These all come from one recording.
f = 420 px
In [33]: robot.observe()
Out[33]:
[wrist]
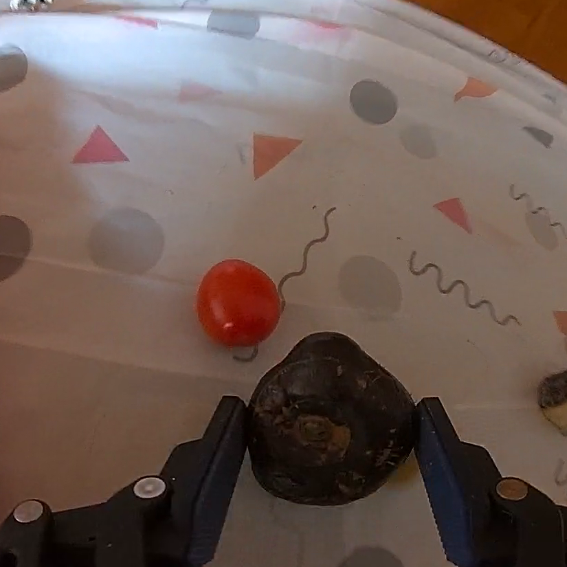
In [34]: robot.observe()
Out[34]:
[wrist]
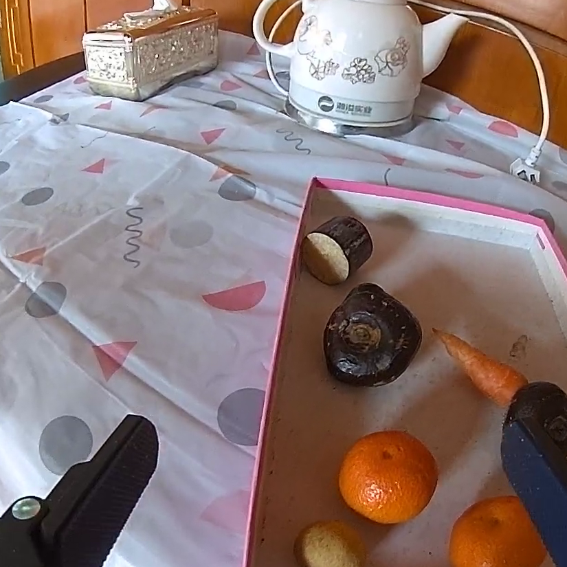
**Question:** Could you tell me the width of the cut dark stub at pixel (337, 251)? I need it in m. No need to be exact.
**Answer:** 0.04

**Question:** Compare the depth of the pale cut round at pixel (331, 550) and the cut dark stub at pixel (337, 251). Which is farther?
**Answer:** cut dark stub

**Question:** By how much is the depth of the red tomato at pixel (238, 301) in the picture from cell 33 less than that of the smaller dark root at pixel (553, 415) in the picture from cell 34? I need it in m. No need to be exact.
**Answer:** 0.04

